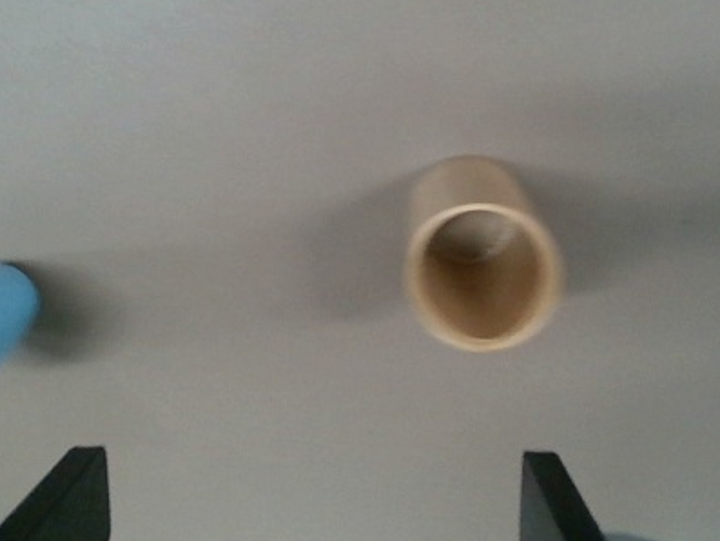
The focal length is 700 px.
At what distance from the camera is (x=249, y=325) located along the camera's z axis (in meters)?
0.529

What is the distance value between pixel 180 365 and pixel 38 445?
145 millimetres

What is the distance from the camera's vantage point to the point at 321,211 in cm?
49.2

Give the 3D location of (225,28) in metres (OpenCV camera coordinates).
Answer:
(-0.089, -0.160, 0.452)

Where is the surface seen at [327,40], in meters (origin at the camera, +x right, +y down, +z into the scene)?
(-0.021, -0.151, 0.451)

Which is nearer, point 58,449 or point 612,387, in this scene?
point 612,387

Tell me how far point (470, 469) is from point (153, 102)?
1.190ft

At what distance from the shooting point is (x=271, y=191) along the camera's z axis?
1.609ft

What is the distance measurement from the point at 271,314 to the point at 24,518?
0.400 meters

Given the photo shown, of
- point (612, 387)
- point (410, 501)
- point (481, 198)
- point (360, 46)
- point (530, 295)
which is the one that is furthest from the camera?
point (410, 501)

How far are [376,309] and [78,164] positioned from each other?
0.774 ft

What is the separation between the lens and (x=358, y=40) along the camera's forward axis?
44.9 cm

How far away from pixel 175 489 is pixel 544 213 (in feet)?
1.206

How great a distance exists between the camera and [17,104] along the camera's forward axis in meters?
0.481

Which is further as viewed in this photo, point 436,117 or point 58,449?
point 58,449

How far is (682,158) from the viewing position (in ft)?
1.514

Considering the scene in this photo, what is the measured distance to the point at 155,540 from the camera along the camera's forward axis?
0.606m

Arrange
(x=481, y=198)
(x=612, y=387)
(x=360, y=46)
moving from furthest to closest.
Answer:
(x=612, y=387) > (x=360, y=46) > (x=481, y=198)

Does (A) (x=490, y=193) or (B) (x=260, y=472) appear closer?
(A) (x=490, y=193)

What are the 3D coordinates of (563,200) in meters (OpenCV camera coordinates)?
(0.139, -0.048, 0.477)

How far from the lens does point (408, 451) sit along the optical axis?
558mm

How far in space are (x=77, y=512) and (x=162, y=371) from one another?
0.422m

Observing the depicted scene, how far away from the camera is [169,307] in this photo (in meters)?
0.529
